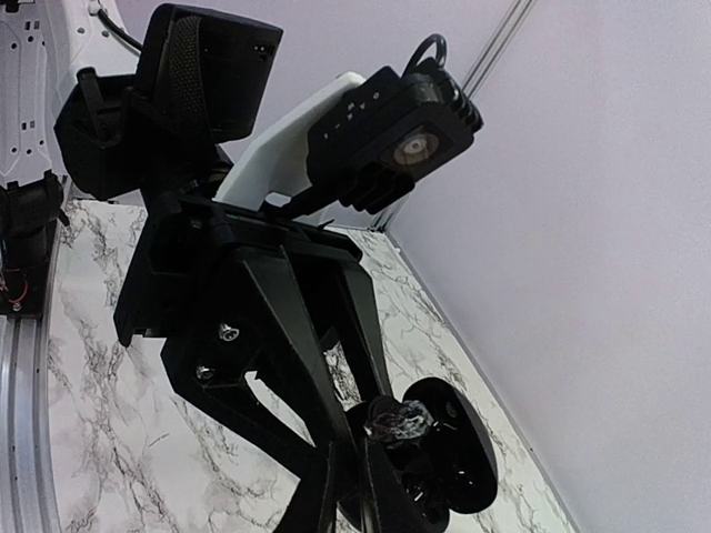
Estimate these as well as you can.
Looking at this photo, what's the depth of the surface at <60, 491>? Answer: Its depth is about 9.8 inches.
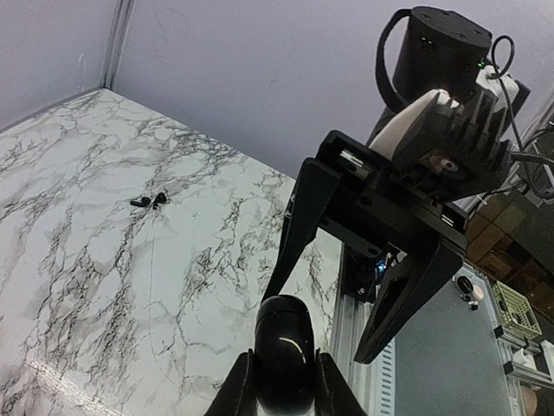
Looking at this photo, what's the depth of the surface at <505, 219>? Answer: Its depth is about 90.0 inches.
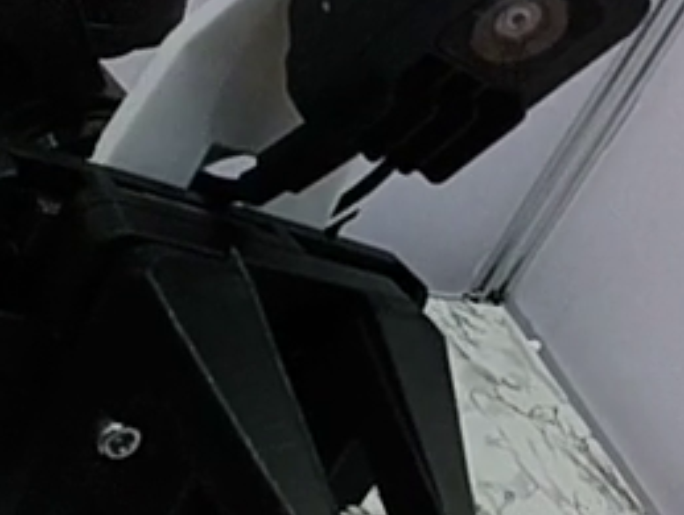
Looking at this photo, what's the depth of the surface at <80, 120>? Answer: Its depth is about 7.5 inches.
